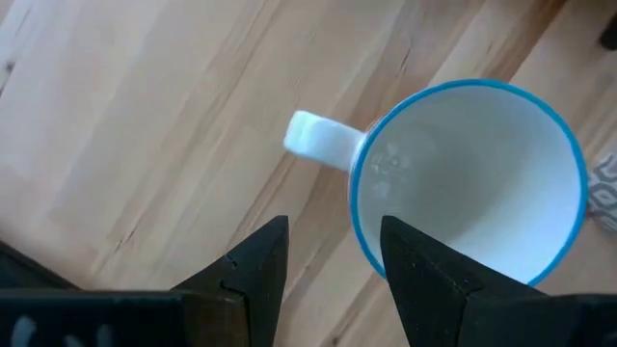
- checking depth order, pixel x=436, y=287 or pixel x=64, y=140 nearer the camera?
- The nearer one is pixel x=436, y=287.
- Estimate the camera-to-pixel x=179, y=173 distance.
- The camera is 0.222 m from pixel x=179, y=173.
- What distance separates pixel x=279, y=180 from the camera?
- Around 0.221 m.
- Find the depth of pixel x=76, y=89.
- 0.217 m or so.
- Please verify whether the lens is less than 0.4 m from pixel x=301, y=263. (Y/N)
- Y
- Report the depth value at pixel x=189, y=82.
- About 0.214 m.
